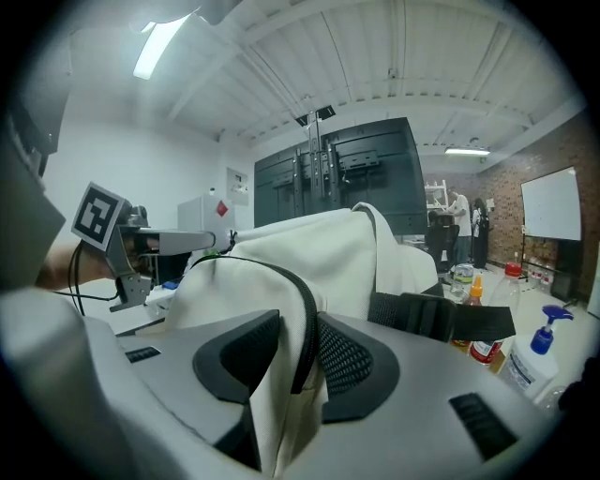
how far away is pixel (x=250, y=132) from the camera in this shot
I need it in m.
2.203 m
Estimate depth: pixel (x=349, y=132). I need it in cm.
73.3 cm
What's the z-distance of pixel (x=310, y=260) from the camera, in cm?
13.9 cm
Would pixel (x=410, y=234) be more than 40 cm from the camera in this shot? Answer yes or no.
Yes
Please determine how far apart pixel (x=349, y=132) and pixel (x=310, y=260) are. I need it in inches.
37.7 in
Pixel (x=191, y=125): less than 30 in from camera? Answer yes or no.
No
